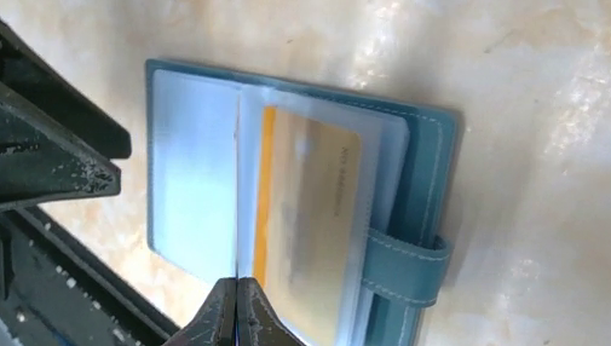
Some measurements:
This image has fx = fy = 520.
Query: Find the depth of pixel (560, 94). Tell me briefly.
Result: In this image, the depth of pixel (560, 94) is roughly 15.7 centimetres.
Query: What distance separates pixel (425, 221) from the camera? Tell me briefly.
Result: Pixel (425, 221) lies at roughly 17.8 centimetres from the camera.
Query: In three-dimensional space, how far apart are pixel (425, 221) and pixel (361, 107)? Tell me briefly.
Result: A string stretched from pixel (425, 221) to pixel (361, 107) would measure 4.5 centimetres.
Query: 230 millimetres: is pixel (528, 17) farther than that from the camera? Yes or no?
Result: no
